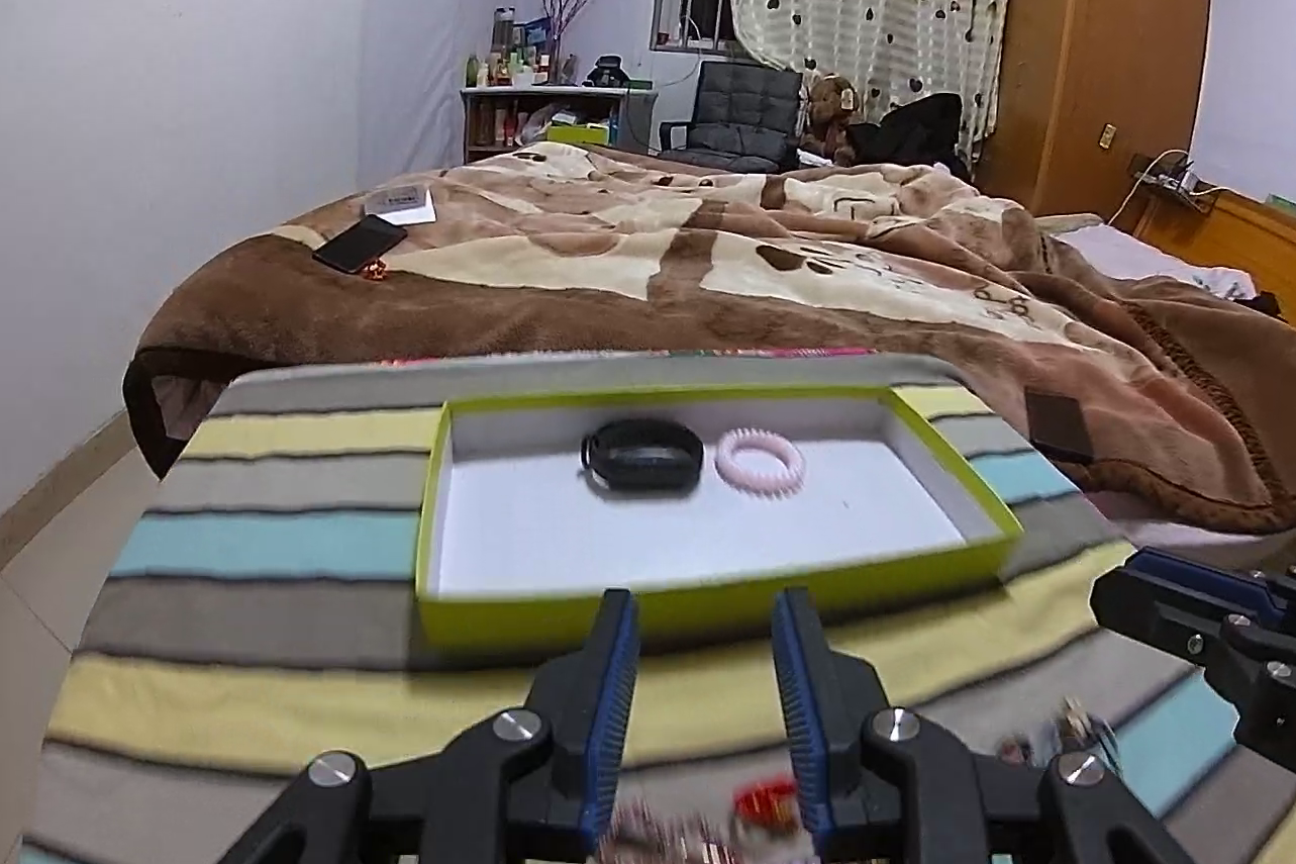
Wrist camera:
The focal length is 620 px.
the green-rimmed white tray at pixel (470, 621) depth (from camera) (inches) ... 8.4
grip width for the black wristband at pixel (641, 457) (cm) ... 6.5
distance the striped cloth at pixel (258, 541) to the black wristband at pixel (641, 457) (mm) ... 208
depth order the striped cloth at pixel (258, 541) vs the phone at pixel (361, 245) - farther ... phone
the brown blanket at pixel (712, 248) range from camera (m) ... 0.922
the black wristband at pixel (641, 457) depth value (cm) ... 32.1
